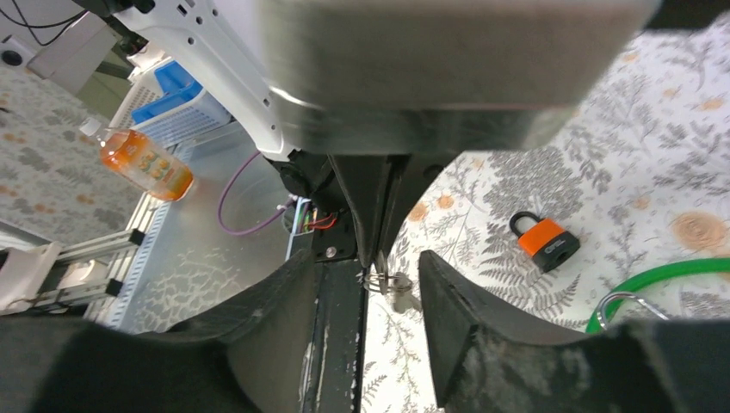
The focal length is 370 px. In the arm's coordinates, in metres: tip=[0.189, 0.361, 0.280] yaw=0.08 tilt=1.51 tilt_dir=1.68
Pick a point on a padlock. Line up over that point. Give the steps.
Padlock: pixel (548, 243)
Spot straight below the gripper: (489, 384)
Gap right in the picture ~ 0.085 m
Gap up in the picture ~ 0.119 m
Picture right, in the arm's axes = (cos(yaw), sin(yaw)) = (cos(0.08), sin(0.08)) = (0.997, 0.080)
Picture up, in the arm's axes = (-sin(yaw), cos(yaw)) = (-0.080, 0.997)
Move = gap right * picture right + gap up * picture up = 0.085 * (0.997, 0.080) + 0.119 * (-0.080, 0.997) = (0.075, 0.125) m
New position = tip + move = (0.189, 0.361) + (0.075, 0.125) = (0.264, 0.486) m
Distance to move = sqrt(0.075**2 + 0.125**2) = 0.146 m
Already lined up (within 0.02 m)? 0.146 >= 0.02, so no
